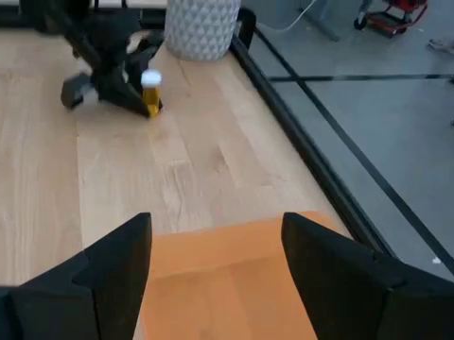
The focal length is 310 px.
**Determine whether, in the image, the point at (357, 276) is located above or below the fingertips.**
Below.

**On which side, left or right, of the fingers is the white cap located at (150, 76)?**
left

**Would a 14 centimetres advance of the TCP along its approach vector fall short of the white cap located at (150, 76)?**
Yes.

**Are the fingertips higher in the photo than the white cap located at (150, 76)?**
No.

